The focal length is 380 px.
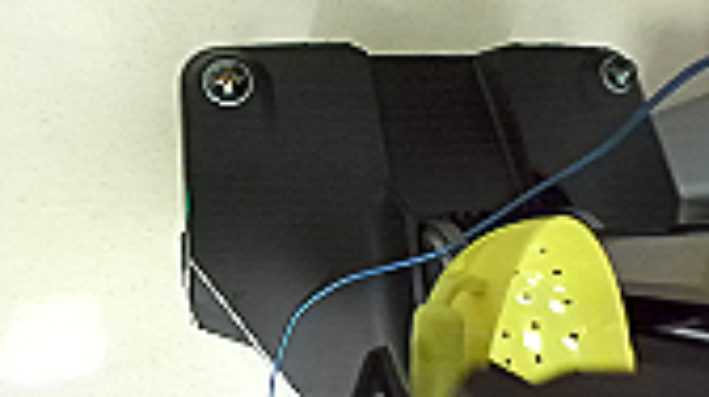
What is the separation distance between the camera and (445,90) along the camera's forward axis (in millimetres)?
532

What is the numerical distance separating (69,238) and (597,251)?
0.755 m

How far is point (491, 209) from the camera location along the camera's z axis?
1.606 feet

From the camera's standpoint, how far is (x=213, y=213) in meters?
0.399

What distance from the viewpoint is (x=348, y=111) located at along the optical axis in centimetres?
45.3

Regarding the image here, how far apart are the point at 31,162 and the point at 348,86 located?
58.3 centimetres

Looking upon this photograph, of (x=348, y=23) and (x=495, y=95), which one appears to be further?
(x=348, y=23)

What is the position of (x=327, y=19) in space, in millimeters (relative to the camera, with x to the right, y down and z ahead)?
(-54, -363, 771)

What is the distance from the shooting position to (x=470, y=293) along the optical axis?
0.530 ft

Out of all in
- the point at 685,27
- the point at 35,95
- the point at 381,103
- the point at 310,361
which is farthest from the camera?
the point at 685,27

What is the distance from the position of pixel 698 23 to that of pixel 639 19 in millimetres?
163

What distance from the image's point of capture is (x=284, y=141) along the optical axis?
0.431m

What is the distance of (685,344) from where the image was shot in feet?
0.766

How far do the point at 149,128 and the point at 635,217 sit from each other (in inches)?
30.82

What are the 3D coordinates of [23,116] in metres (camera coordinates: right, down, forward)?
(-0.570, -0.143, 0.659)

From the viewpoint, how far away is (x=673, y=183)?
1.782 feet

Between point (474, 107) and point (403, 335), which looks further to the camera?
point (474, 107)

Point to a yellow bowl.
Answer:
[529, 318]
